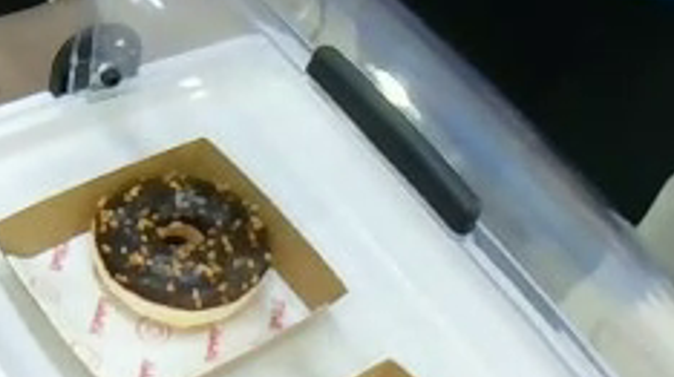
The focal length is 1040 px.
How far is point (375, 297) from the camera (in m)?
0.572
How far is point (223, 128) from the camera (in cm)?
62.2
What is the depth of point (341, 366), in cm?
54.2
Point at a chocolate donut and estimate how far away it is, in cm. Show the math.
Location: (177, 243)
Edges: (96, 248), (269, 248)
Span in pixels = 269 - 96 = 173 px
True span ≈ 9.0 cm
Distance from the camera = focal length * true span / span in pixels = 1040 * 9.0 / 173 = 54.1 cm
